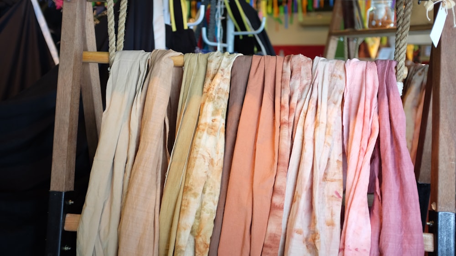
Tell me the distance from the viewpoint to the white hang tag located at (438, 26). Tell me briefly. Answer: 1.21 m from the camera.
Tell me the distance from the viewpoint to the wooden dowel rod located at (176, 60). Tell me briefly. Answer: 1.33 m from the camera.
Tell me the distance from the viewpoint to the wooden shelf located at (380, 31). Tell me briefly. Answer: 1.92 m from the camera.
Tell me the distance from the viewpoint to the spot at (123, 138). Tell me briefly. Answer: 1.29 m from the camera.
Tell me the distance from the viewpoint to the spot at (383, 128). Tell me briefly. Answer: 1.21 m from the camera.
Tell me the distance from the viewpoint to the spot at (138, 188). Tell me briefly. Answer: 1.24 m from the camera.
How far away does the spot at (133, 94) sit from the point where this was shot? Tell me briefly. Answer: Somewhere near 1.32 m.
